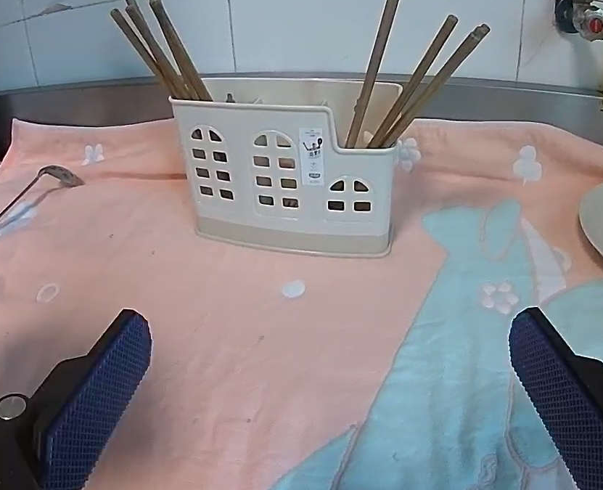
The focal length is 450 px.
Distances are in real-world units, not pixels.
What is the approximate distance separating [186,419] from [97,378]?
8.34 inches

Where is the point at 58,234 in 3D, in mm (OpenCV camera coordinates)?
(-268, -4, 442)

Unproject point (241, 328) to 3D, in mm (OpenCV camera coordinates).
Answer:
(-46, 65, 341)

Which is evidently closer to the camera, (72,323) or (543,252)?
(72,323)

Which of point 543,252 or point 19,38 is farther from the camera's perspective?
point 19,38

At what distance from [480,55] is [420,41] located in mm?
69

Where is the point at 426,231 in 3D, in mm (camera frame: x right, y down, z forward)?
(121, -11, 424)

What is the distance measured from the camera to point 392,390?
287mm

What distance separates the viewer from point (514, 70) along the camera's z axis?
431 mm

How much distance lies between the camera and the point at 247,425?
0.274m

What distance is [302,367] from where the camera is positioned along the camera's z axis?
12.19 inches

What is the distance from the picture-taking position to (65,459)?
0.070 m

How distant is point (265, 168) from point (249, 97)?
79 millimetres

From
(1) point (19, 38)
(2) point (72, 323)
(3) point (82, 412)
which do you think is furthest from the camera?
(1) point (19, 38)

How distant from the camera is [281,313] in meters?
0.352

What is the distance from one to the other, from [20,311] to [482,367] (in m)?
0.393

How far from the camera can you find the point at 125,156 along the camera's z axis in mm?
535

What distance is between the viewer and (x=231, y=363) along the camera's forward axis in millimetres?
315

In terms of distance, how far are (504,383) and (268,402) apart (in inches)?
6.34

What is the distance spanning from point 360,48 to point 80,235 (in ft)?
1.208

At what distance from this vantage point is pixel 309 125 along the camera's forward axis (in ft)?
1.085

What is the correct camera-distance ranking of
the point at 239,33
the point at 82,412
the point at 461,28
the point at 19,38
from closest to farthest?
the point at 82,412 → the point at 461,28 → the point at 239,33 → the point at 19,38

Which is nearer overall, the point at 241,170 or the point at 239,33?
the point at 241,170
